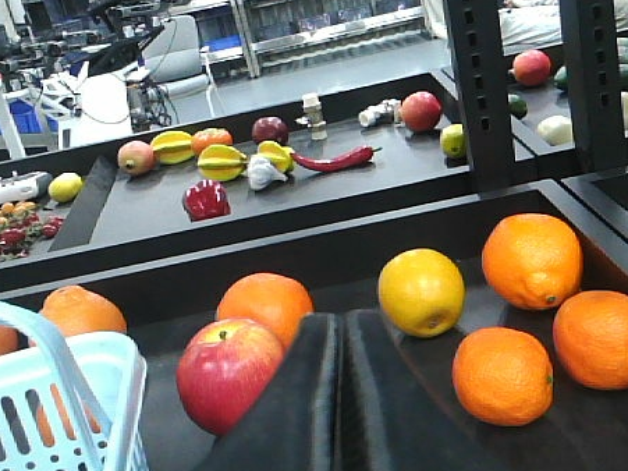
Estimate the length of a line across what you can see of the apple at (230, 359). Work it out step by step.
Physical size ≈ 9.5 cm
Edge pixels: (189, 417), (257, 322)
Apparent size = √((257 − 189)² + (417 − 322)²) = 117 px
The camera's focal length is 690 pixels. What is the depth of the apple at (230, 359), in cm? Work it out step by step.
Distance = focal length × physical size ÷ apparent size = 690 × 9.5 ÷ 117 = 56.0 cm
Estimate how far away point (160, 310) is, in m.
0.838
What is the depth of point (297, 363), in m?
0.098
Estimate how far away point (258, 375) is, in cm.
56.9
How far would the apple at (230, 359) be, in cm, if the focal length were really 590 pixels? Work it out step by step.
Distance = focal length × physical size ÷ apparent size = 590 × 9.5 ÷ 117 = 47.9 cm
